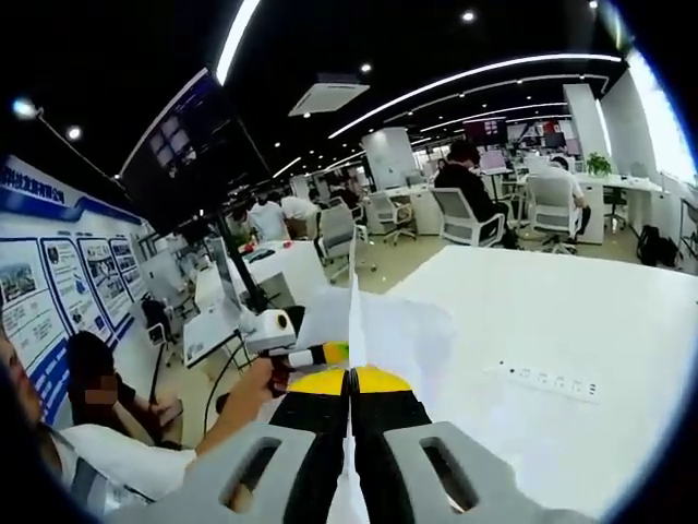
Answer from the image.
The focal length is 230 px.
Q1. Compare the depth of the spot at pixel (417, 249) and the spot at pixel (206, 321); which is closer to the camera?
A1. The spot at pixel (206, 321) is nearer the lens.

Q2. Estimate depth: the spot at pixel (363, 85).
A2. 2.45 m, roughly.

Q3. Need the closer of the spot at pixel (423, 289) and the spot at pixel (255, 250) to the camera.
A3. The spot at pixel (423, 289) is closer.

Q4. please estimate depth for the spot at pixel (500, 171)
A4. I'd estimate 2.13 m.

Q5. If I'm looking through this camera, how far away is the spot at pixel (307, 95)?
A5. Its depth is about 2.35 m.

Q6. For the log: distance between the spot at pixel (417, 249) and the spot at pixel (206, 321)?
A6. Approximately 3.07 m.

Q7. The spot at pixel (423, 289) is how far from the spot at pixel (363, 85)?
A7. Somewhere around 3.07 m.

